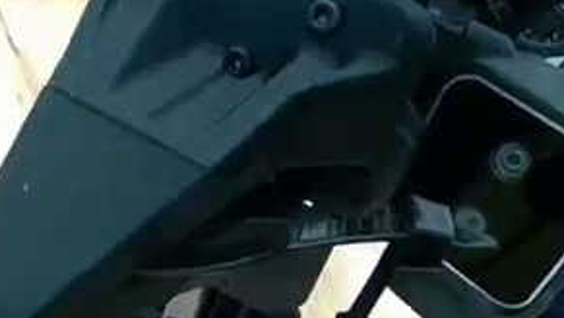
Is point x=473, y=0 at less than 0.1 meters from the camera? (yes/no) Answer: no
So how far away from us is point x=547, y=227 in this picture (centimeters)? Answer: 13.8 centimeters
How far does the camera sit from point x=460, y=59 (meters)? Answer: 0.140 meters
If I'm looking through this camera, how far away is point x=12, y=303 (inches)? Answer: 3.0 inches
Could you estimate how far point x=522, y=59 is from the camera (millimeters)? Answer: 144 millimeters
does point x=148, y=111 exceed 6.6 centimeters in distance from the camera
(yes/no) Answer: yes
